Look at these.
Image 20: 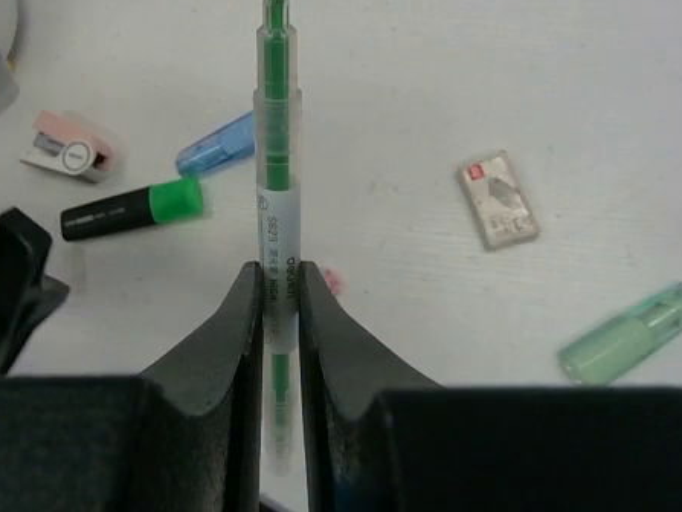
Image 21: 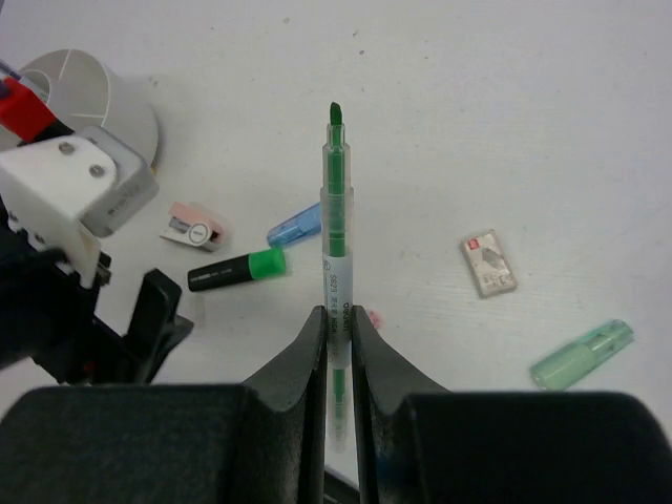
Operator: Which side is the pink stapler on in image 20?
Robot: Left.
